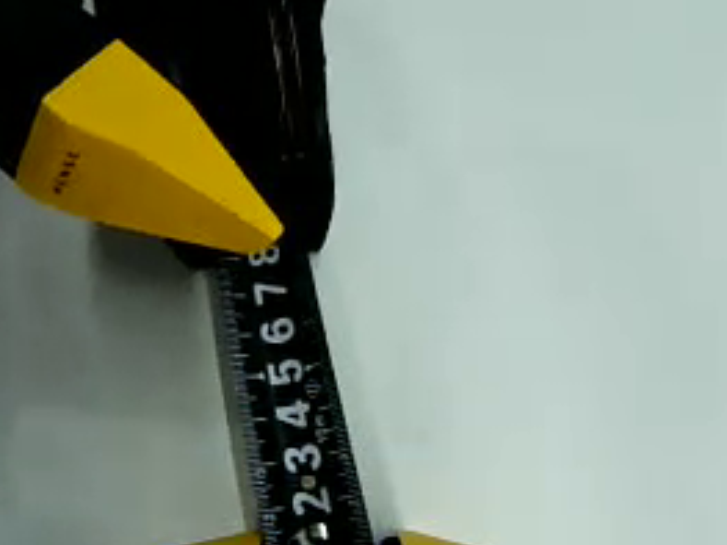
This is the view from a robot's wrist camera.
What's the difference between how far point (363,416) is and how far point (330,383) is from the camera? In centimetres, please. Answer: 2.3
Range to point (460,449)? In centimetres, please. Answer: 14.0
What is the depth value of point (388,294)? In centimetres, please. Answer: 15.3
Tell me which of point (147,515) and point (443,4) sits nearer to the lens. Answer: point (147,515)
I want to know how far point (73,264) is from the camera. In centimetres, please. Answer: 15.3
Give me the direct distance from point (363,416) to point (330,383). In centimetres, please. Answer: 2.7
